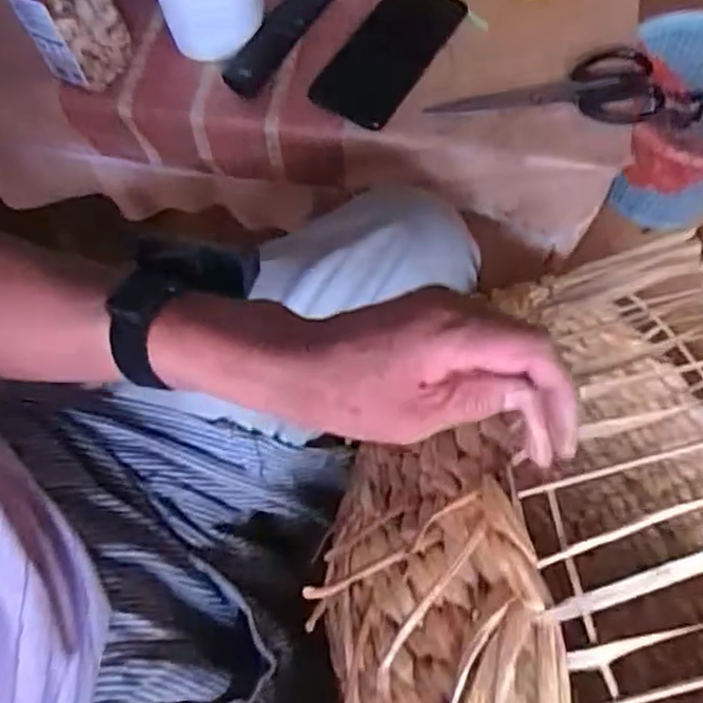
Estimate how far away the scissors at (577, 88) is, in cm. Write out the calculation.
Edge pixels: (428, 114), (632, 47)
Actual span across the line of sight ≈ 18.7 cm
Span in the image = sqrt((632 - 428)^2 + (114 - 47)^2) = 215 px
Focal length ≈ 720 px
Distance = focal length * actual span / span in the image = 720 * 18.7 / 215 = 62.6 cm
